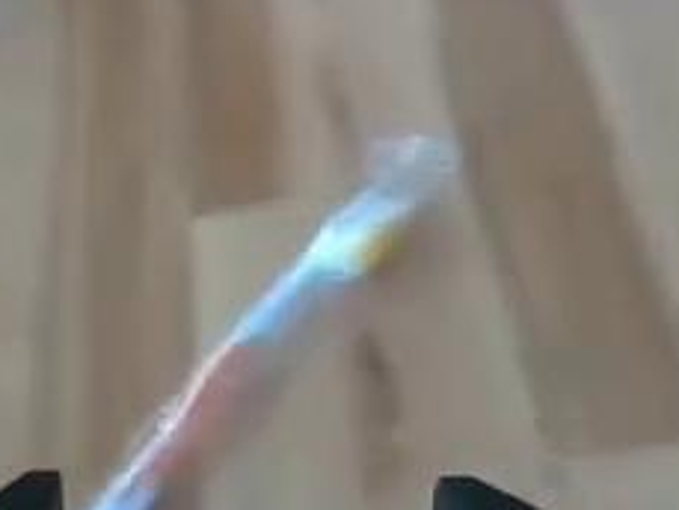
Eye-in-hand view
(1) Work out how far the surface at column 677, row 191 is from the camera's viewpoint. I need it in centimetres.
Solution: 30.1 cm.
(2) In this picture, how far from the camera is the surface at column 149, row 149 (centimetres)?
Solution: 34.2 cm.
(3) So which is further, the surface at column 345, row 253 or the surface at column 618, row 440?
Solution: The surface at column 345, row 253.
(4) Estimate the real-world distance between the surface at column 149, row 149 and the surface at column 677, row 191. I need it in centimetres.
Solution: 16.9 cm.
(5) Between the surface at column 422, row 369 and the surface at column 618, row 440, how far is it (centimetres)?
Solution: 5.3 cm.
